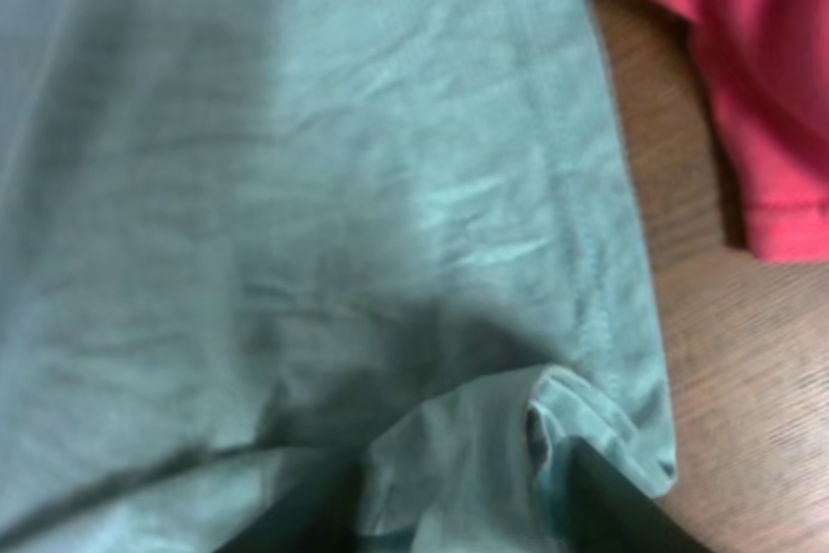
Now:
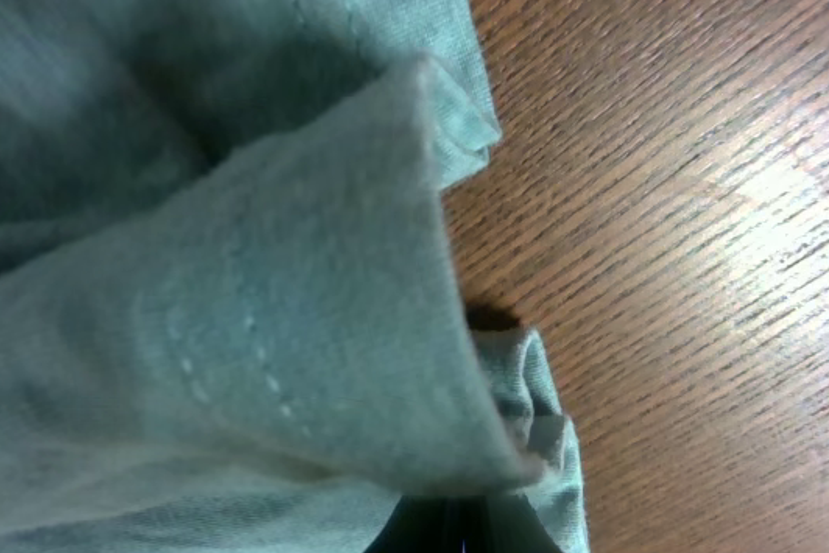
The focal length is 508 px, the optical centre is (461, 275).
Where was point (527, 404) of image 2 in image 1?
out of view
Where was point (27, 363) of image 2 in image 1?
out of view
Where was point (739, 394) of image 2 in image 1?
out of view
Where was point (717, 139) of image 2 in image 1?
[821, 528]
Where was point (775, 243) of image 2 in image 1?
out of view
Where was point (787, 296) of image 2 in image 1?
out of view
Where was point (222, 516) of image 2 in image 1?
out of view
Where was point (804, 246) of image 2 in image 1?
out of view
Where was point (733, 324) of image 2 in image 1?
out of view
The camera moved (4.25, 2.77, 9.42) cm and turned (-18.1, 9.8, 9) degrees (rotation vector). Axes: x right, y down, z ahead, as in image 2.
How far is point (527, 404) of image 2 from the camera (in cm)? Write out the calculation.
Same point in image 1: out of view, so can't triangulate
Depth by eye ≈ 9.0 cm
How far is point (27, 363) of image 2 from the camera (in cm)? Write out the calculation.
Same point in image 1: out of view, so can't triangulate
Depth by eye ≈ 7.6 cm
